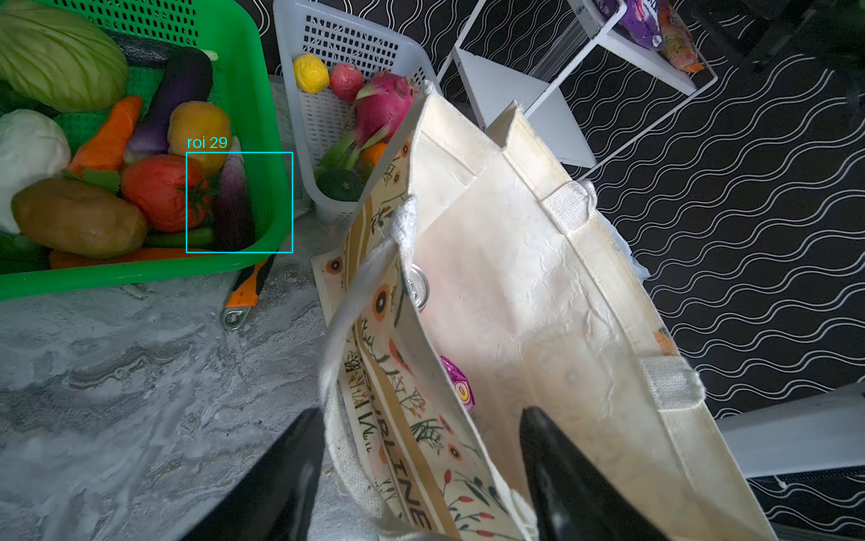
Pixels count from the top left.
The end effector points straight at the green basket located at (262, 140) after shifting 0.186 m to the left and 0.039 m up.
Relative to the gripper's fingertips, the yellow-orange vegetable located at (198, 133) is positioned 0.248 m to the left, 0.048 m up and 0.300 m forward.
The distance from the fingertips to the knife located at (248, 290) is 0.329 m.
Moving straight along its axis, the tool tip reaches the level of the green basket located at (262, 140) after 0.313 m.
